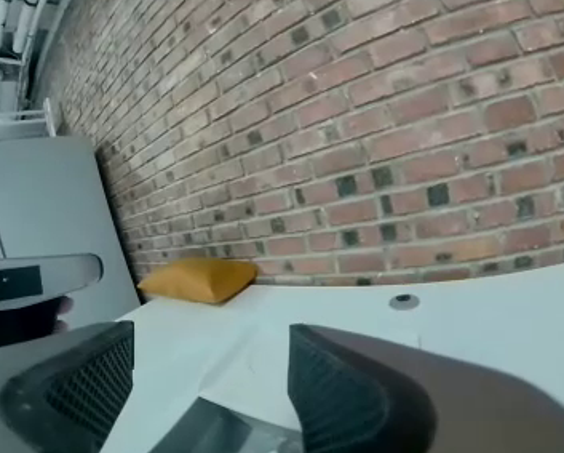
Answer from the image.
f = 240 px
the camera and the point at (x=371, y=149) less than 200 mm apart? No
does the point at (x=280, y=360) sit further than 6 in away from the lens Yes
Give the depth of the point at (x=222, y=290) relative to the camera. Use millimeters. 592 mm
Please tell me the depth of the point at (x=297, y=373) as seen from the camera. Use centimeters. 9.2 cm
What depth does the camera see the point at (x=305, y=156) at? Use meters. 0.562 m
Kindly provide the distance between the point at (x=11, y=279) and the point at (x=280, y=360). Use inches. 11.6 in
